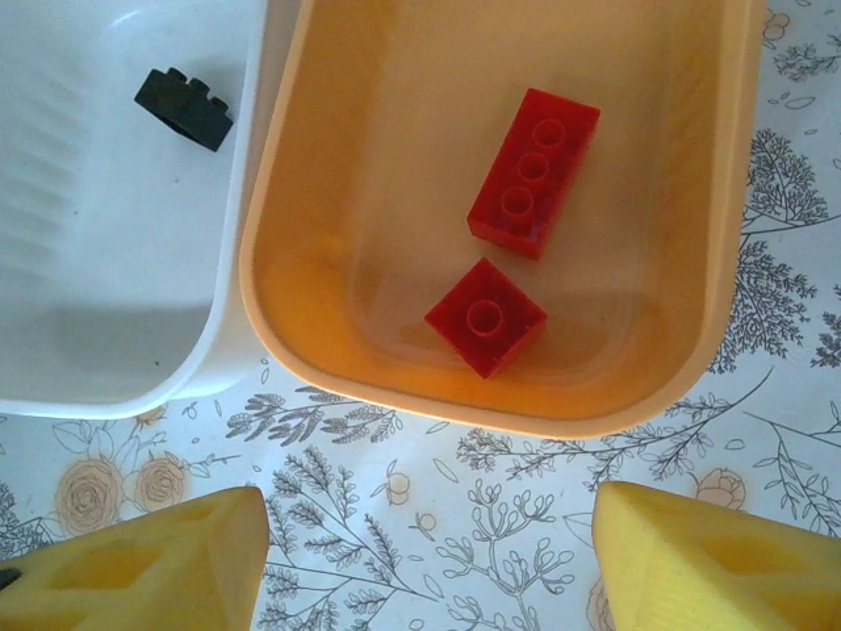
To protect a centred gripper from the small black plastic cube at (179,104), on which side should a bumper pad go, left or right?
Left.
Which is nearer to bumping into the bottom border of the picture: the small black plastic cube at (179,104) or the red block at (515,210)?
The red block.
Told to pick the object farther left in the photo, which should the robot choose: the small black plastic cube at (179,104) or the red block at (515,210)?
The small black plastic cube.
